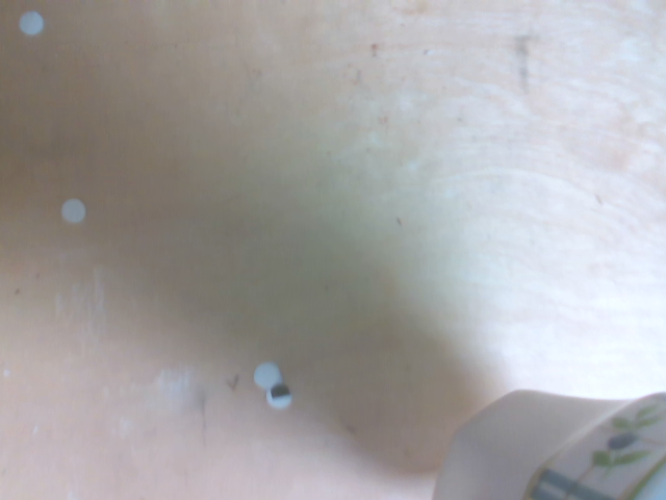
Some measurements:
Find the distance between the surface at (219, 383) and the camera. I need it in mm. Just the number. 207
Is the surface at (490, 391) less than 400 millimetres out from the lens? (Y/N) Y
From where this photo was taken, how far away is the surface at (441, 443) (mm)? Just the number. 208
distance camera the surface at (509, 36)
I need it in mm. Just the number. 212
